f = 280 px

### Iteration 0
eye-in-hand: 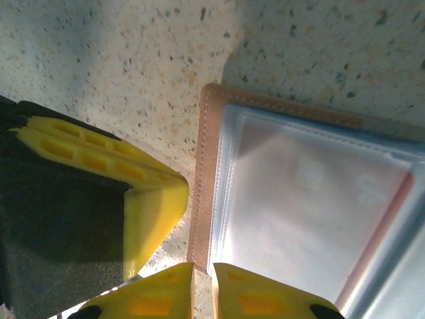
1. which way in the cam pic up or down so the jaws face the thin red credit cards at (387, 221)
Up, as the camera sees it.

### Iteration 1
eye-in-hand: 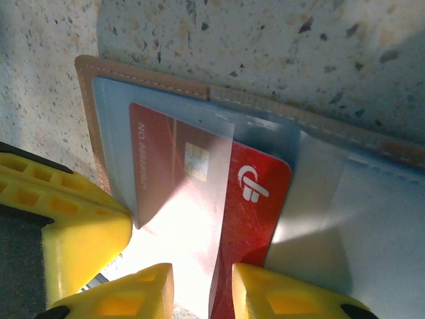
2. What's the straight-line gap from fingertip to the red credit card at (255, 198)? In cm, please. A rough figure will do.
Estimated at 4 centimeters.
